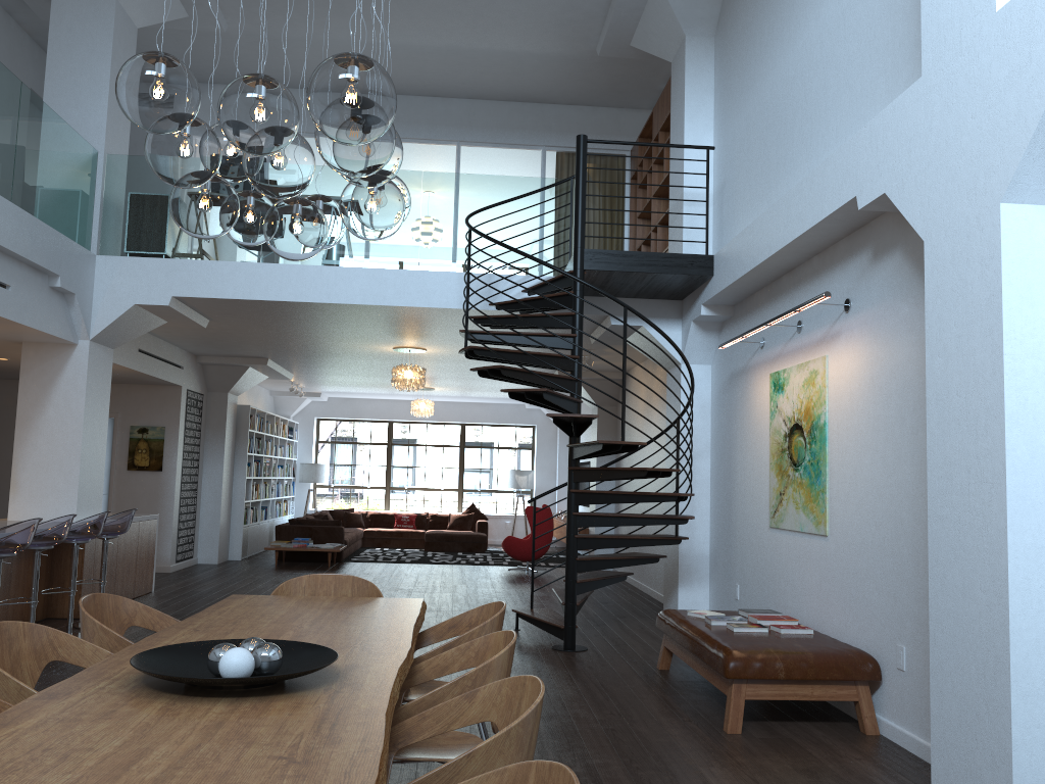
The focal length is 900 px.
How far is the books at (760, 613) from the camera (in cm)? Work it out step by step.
Edges: (738, 612), (783, 614)
True span ~ 32.1 cm
Apparent span = sqrt((783 - 738)**2 + (614 - 612)**2) = 45 px
Distance from the camera = focal length * true span / apparent span = 900 * 32.1 / 45 = 642.0 cm
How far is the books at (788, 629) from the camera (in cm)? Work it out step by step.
Edges: (769, 630), (813, 630)
True span ~ 28.0 cm
Apparent span = 813 - 769 = 44 px
Distance from the camera = focal length * true span / apparent span = 900 * 28.0 / 44 = 572.7 cm
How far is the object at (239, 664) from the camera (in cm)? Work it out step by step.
Edges: (218, 662), (255, 662)
True span ~ 10.5 cm
Apparent span = 255 - 218 = 37 px
Distance from the camera = focal length * true span / apparent span = 900 * 10.5 / 37 = 255.4 cm
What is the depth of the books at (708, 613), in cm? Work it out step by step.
Edges: (686, 614), (725, 614)
True span ~ 27.0 cm
Apparent span = 725 - 686 = 39 px
Distance from the camera = focal length * true span / apparent span = 900 * 27.0 / 39 = 623.1 cm
